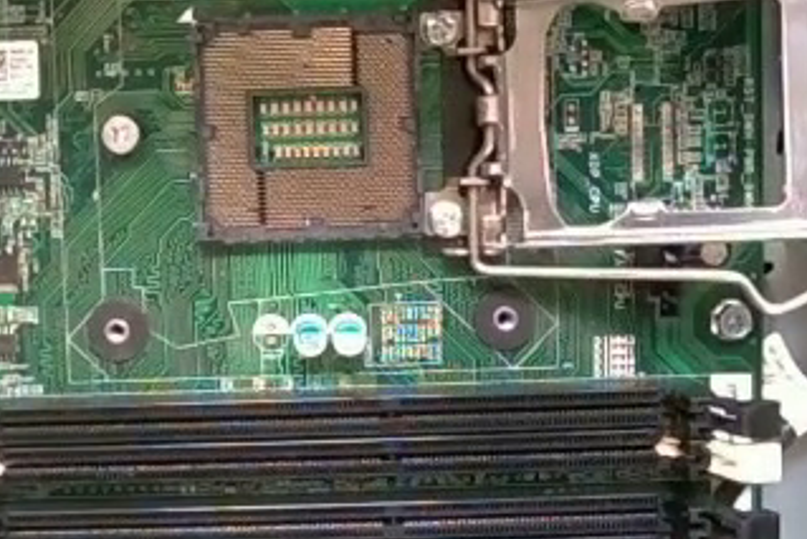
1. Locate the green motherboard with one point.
<79, 231>
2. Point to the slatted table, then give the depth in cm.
not in frame
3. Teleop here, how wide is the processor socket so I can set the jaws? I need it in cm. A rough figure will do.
4 cm
